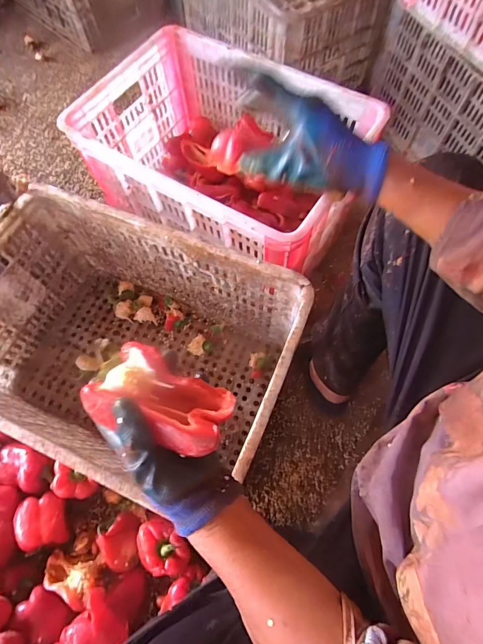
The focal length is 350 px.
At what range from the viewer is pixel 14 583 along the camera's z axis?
582mm

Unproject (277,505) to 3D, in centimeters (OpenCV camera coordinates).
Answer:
(6.6, 33.8, 63.9)

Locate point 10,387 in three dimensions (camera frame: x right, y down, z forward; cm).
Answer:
(-46.3, 13.2, 69.6)

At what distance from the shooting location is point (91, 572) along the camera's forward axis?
568 mm

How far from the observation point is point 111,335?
765mm

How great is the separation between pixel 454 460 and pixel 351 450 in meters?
0.408

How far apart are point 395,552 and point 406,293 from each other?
0.905 ft

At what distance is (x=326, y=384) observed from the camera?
62.4cm

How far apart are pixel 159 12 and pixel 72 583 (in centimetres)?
161.1

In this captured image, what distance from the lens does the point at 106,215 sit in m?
0.563

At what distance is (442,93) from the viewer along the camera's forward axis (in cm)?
78.5

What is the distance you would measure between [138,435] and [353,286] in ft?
1.250

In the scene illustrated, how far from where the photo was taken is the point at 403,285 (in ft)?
1.423

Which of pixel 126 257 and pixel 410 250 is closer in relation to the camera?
pixel 410 250

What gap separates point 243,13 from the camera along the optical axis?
817 millimetres

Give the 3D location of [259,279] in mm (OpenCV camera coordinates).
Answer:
(28, -66, 536)

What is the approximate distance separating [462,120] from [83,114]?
78.8 centimetres

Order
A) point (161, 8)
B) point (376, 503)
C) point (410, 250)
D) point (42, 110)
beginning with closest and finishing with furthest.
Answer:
point (376, 503), point (410, 250), point (42, 110), point (161, 8)

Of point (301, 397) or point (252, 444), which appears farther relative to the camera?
point (301, 397)

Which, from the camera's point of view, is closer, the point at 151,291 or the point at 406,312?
the point at 406,312

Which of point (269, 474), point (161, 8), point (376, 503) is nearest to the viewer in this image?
point (376, 503)

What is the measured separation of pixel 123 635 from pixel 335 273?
2.453ft

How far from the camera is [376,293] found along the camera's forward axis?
19.64 inches
